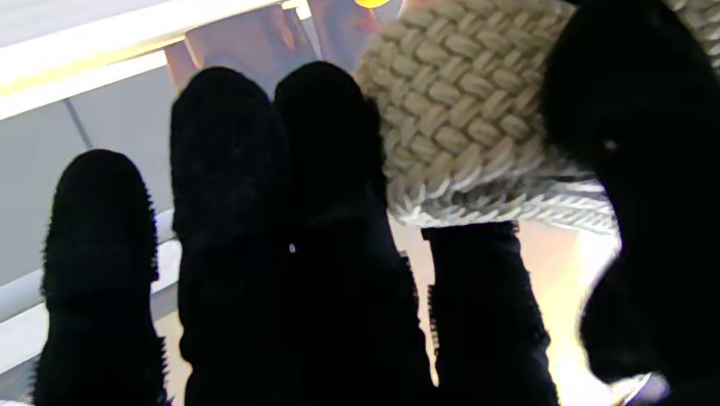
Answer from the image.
Give the depth of the point at column 396, row 179 relative to the camera. A rough figure will do. Spell it out.
Answer: ten centimetres
What's farther from the viewpoint: the point at column 93, row 121 or the coil at column 469, row 107?
Answer: the point at column 93, row 121
From where this photo was taken, how far away is the point at column 488, row 189? A rough figure will do. Spell it out.
Answer: ten centimetres
Looking at this photo, what's the depth of the point at column 425, row 20? A rough figure will do. Spell it out.
Answer: ten centimetres
How far back from the lens is the point at column 185, row 49? A rough figure will do. Spell it out.
Answer: thirty-seven centimetres
